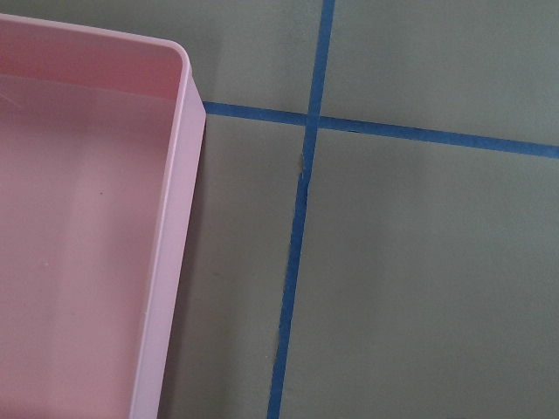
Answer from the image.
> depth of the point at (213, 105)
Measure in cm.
34.4 centimeters
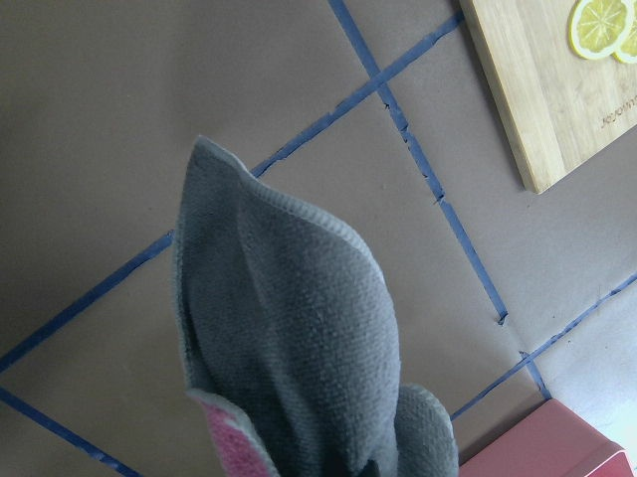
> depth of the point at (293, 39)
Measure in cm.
33.8 centimeters
